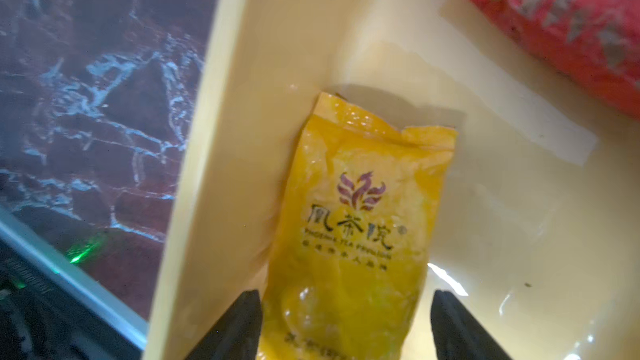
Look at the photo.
Is the orange-yellow tea bag near (362,214) within 4 cm of the gripper's line of approach? (Y/N) Answer: Y.
Determine how far the end effector tips are from the red tea bag near (611,18). Measure in cm. Answer: 11.0 cm.
How much distance separates the camera from the orange-yellow tea bag near (362,214)? Measure in cm. Answer: 9.1 cm.
